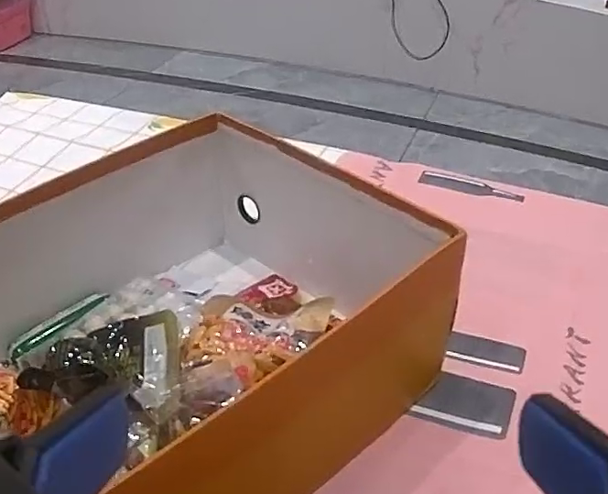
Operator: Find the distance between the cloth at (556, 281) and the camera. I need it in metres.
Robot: about 0.517m
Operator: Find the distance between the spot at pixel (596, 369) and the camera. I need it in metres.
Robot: about 0.439m
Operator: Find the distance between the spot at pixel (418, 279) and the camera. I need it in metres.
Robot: about 0.346m
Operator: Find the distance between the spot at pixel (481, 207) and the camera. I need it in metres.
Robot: about 0.600m
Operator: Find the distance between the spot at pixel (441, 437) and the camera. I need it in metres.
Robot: about 0.399m
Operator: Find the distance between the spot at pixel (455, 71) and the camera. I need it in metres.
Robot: about 1.741m
